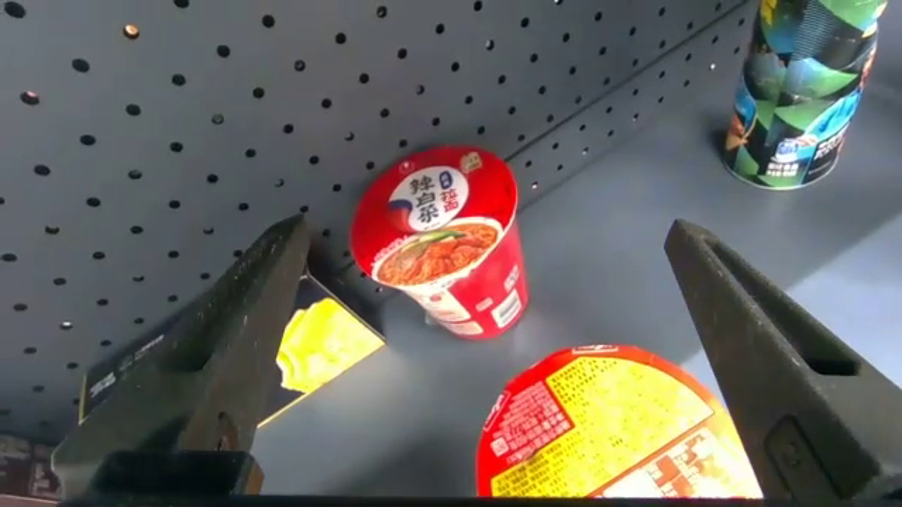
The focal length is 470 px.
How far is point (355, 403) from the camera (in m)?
0.334
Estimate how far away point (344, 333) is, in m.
0.323
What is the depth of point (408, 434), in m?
0.306
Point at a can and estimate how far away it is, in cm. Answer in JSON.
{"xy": [437, 248], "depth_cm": 24.6}
